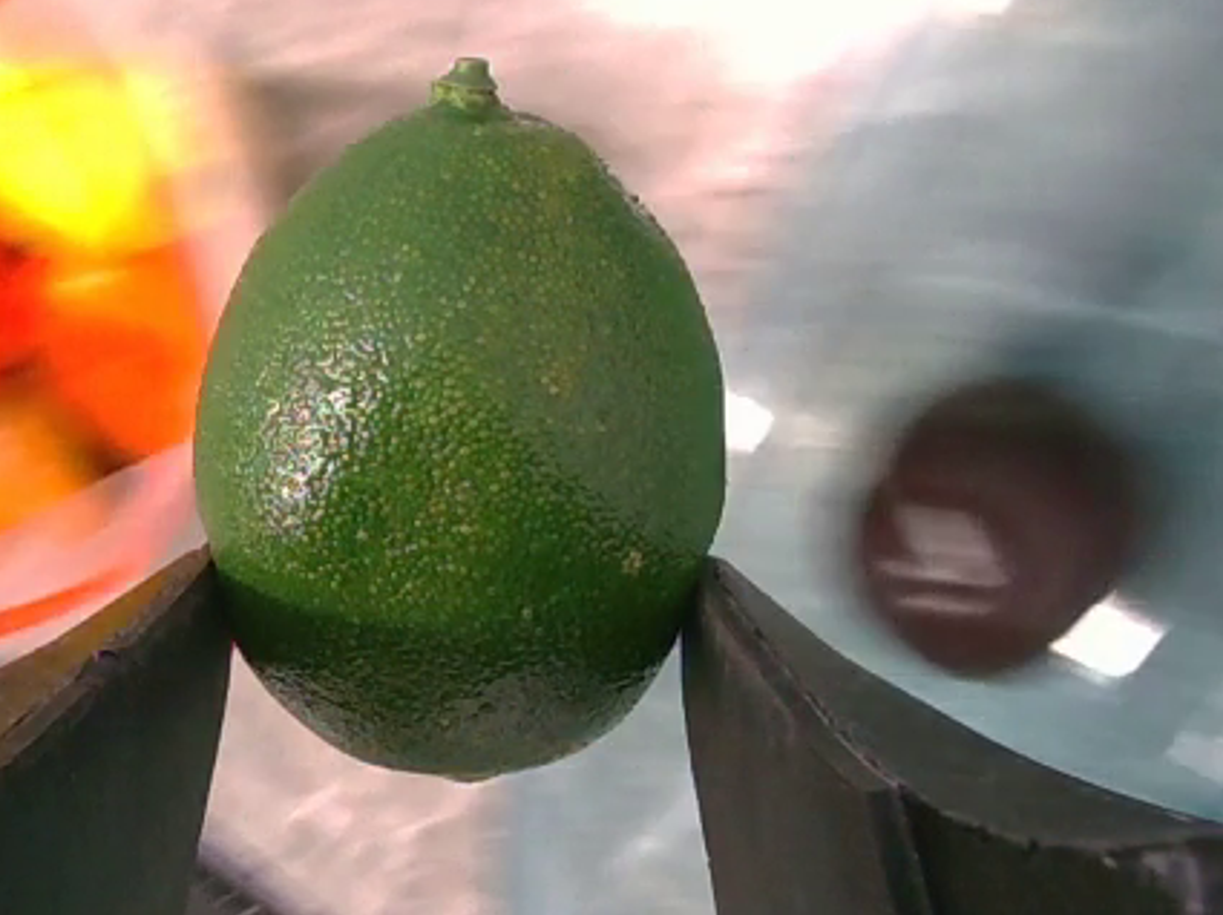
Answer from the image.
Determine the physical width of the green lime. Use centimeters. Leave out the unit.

7.0

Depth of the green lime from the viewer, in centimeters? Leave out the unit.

11.5

